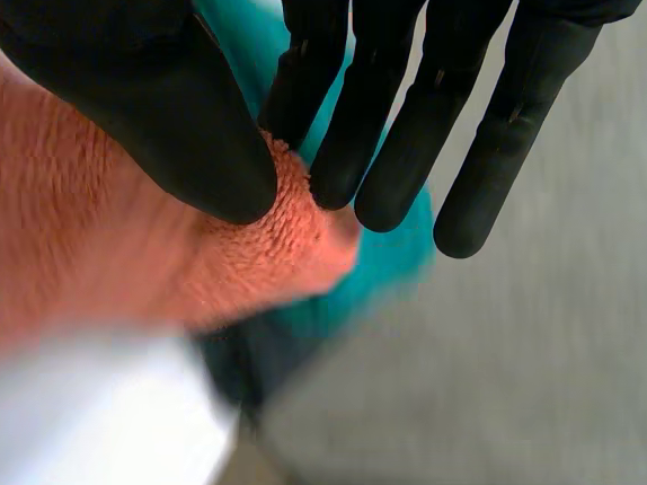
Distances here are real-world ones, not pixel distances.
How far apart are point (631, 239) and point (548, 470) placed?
58.4 centimetres

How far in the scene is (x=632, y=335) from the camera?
2.356ft

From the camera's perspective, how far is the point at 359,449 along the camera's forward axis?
112.3 cm

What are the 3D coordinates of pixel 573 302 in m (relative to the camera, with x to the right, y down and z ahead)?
(0.409, 0.099, 0.722)

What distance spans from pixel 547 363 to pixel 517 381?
7.1 centimetres

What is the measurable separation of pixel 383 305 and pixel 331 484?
27.73 inches

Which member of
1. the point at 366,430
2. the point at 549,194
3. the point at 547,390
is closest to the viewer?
the point at 549,194

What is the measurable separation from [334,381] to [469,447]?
1.098 feet

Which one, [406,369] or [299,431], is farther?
[299,431]

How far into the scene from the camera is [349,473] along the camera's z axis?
119.4cm

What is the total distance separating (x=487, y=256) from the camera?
728 millimetres

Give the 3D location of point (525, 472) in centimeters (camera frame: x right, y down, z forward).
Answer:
(44.7, 50.8, 97.2)

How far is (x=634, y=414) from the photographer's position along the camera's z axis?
799mm

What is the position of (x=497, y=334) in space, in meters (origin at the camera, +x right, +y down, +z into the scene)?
(0.316, 0.167, 0.802)

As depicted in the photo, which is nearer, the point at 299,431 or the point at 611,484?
the point at 611,484

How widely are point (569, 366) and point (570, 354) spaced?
28mm

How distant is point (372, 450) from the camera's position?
1106 mm

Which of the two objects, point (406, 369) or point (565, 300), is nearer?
point (565, 300)

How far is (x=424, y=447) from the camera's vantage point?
1.035 meters

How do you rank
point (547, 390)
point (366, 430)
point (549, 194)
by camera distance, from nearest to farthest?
point (549, 194)
point (547, 390)
point (366, 430)

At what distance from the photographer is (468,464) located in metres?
1.020

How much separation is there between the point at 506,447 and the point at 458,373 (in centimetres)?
23.0

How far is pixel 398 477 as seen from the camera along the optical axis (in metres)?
1.136
